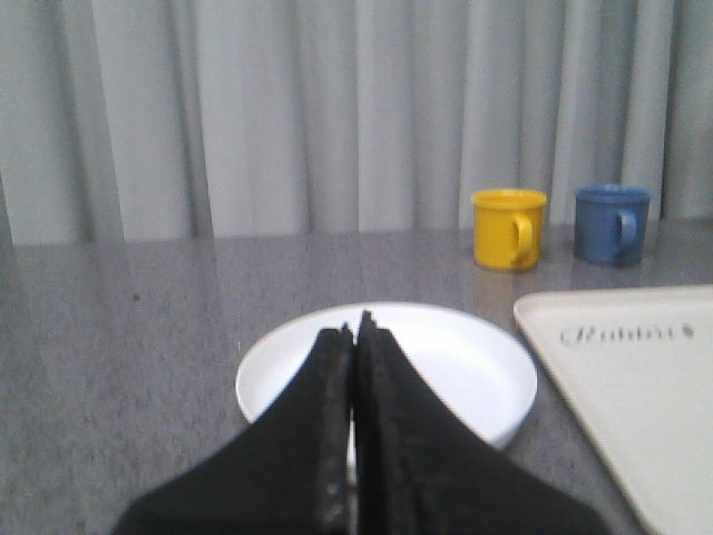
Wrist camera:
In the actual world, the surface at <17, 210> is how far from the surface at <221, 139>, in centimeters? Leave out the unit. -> 28.7
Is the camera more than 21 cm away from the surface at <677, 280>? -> yes
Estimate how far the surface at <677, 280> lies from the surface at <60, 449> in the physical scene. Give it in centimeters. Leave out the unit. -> 51.9
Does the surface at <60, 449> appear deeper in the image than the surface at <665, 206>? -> no
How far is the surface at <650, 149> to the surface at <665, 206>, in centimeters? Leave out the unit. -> 9.1
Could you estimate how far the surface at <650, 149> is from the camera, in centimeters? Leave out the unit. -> 70.3
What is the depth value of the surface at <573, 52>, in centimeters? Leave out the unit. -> 66.9
